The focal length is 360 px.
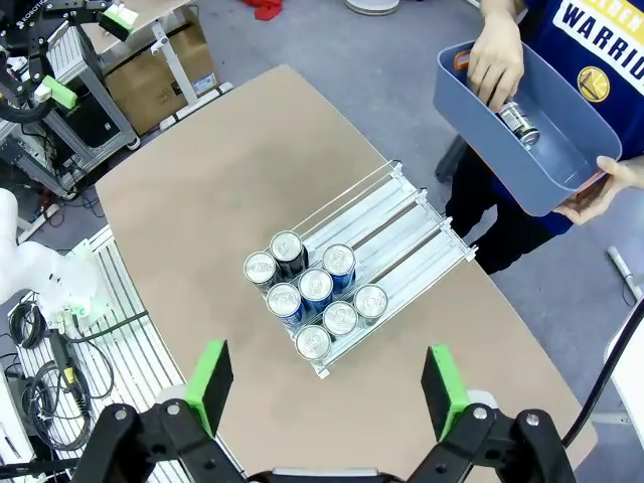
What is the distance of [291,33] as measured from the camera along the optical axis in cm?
209.6

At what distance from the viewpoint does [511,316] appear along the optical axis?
0.64 meters

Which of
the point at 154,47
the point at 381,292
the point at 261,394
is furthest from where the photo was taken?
the point at 154,47

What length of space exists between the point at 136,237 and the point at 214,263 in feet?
0.68

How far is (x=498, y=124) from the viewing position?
419 mm

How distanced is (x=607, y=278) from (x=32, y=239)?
11.127 ft

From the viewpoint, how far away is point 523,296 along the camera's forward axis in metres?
1.54

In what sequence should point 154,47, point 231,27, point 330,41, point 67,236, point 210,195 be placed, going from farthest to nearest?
point 231,27, point 330,41, point 67,236, point 154,47, point 210,195

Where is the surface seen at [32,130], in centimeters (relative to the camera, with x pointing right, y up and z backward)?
(-171.0, 70.9, -156.2)

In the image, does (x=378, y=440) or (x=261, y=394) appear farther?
(x=261, y=394)

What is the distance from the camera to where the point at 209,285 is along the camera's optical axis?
2.264ft

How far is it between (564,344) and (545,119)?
1.44m

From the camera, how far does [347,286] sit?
624mm

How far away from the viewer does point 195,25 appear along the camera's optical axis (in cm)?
164.7

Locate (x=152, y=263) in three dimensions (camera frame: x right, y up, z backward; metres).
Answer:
(-0.359, -0.028, -0.711)

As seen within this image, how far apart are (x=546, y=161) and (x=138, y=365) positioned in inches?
37.37

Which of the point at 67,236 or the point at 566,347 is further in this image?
the point at 67,236

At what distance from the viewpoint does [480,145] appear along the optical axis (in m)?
0.49

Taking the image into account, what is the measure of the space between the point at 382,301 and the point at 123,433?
466 millimetres

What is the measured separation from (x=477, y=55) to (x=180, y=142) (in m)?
0.68

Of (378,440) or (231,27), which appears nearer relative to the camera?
(378,440)

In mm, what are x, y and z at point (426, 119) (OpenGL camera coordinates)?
(577, 721, -1851)

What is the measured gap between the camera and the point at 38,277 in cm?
62.3
